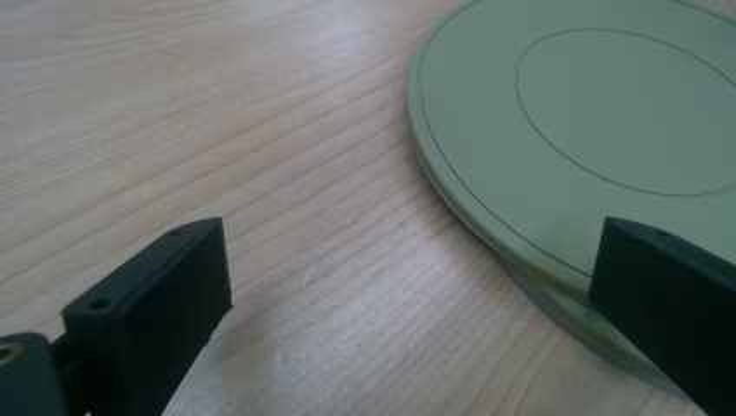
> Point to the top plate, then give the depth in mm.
column 573, row 130, 129 mm
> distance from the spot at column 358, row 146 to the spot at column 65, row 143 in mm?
They're about 109 mm apart.
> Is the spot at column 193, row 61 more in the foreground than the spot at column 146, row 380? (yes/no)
No.
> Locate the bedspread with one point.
I can't find the bedspread in this picture.
